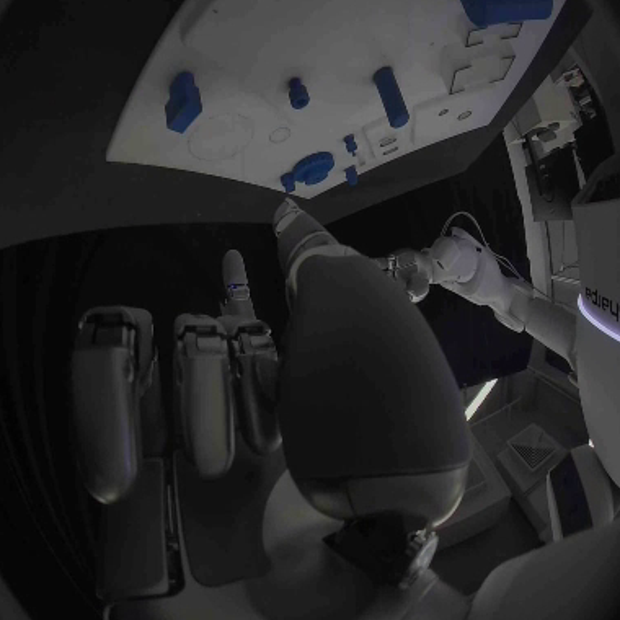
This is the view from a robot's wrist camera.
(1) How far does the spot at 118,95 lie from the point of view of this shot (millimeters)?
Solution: It's roughly 76 mm from the lens.
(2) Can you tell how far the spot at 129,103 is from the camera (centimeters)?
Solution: Around 8.4 cm.
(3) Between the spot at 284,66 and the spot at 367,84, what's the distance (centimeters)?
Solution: About 7.6 cm apart.
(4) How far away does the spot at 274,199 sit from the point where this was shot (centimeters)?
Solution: Roughly 39.3 cm from the viewpoint.
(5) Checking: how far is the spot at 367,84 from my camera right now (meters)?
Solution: That's 0.136 m.
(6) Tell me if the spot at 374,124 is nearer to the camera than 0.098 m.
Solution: No
